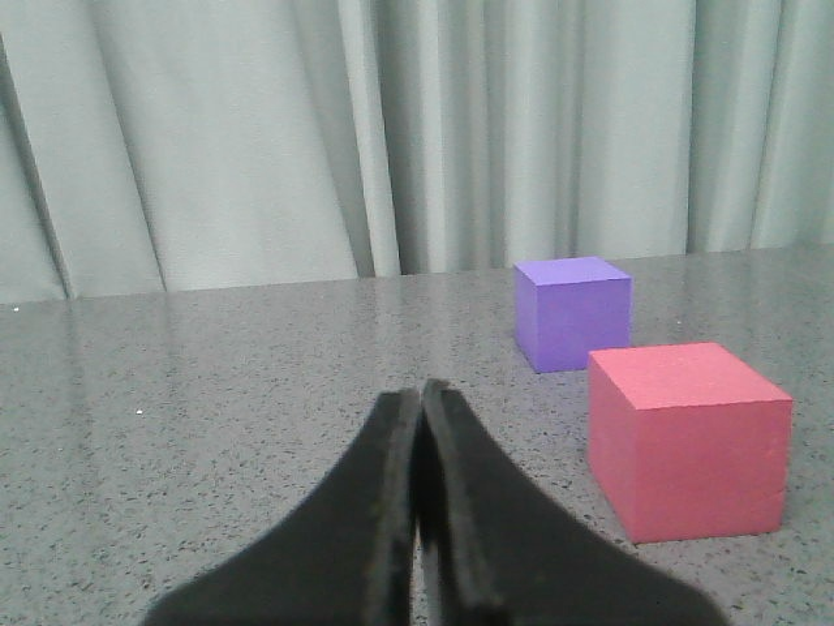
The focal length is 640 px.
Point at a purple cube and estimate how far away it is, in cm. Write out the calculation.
Position in the image: (571, 300)
Edges: (516, 316), (629, 313)
Span in pixels = √((629 - 516)² + (316 - 313)²) = 113 px
Real span ≈ 7.8 cm
Depth = focal length · real span / span in pixels = 640 · 7.8 / 113 = 44.2 cm
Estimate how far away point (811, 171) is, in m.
0.685
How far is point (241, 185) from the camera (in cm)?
64.8
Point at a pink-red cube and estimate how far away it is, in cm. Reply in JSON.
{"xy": [691, 427], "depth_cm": 24.3}
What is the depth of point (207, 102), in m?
0.626
